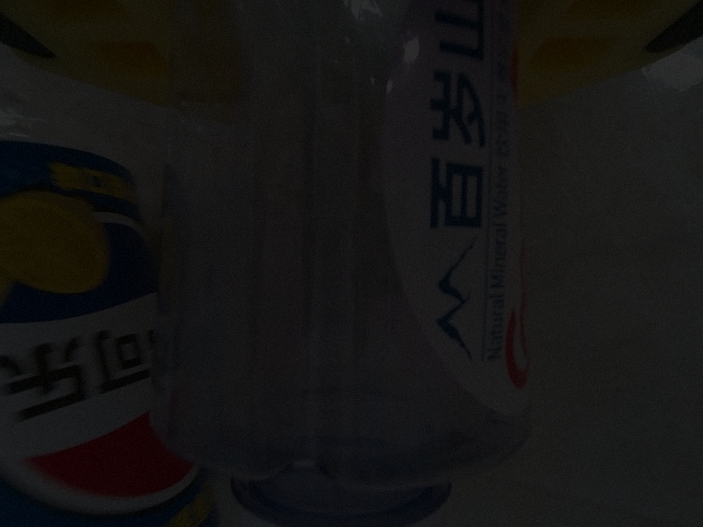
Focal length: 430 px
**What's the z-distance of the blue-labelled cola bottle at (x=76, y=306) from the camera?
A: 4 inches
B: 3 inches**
B: 3 inches

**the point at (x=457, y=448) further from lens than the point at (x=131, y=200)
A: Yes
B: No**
B: No

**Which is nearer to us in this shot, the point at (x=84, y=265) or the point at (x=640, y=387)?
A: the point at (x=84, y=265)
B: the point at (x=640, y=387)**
A: the point at (x=84, y=265)

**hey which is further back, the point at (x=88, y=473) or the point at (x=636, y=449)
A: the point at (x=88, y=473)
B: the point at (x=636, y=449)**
B: the point at (x=636, y=449)

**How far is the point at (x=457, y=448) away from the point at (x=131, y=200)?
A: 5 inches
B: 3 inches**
B: 3 inches

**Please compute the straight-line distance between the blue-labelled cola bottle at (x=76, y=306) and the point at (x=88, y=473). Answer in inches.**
1 inch

